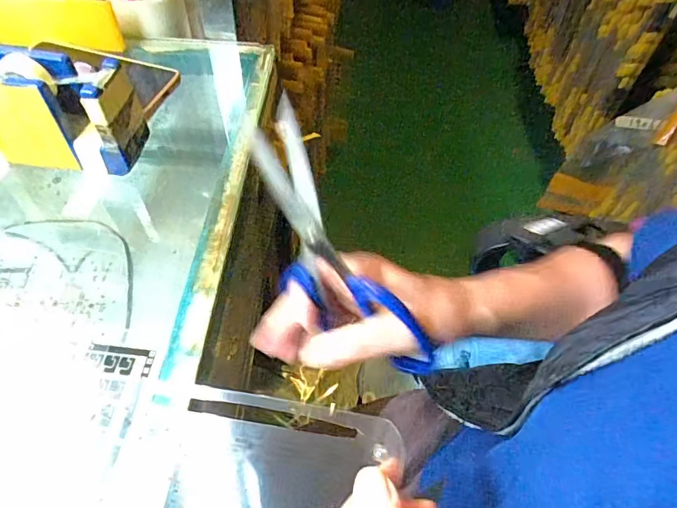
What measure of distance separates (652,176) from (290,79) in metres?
0.761

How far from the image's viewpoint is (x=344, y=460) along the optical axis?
21.6 cm

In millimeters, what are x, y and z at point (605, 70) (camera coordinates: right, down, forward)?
(660, -454, 1114)

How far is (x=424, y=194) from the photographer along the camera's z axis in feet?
5.366

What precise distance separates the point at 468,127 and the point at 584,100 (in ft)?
1.422

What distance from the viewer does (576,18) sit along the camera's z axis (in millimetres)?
1319

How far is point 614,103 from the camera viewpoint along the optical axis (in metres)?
1.135

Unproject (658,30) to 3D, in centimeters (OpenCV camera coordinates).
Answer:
(68.9, -48.3, 97.4)

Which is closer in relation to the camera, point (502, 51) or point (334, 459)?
point (334, 459)

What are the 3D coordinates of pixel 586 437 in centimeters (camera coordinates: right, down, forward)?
(11.6, 8.6, 21.0)

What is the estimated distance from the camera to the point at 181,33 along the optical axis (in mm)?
524

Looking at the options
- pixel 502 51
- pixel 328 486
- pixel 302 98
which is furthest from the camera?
pixel 502 51

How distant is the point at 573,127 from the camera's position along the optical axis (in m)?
1.261

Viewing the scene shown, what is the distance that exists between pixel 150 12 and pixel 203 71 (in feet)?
0.257

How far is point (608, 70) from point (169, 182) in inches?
42.26

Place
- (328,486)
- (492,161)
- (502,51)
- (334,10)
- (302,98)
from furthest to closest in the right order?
(502,51), (492,161), (334,10), (302,98), (328,486)

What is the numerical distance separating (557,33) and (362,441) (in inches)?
61.51

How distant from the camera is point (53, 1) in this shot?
46.1 cm

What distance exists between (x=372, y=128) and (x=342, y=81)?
305 millimetres

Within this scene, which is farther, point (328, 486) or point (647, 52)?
point (647, 52)

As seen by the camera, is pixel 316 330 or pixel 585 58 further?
pixel 585 58

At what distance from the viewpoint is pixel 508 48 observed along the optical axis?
188.3cm

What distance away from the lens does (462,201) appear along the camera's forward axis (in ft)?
5.195
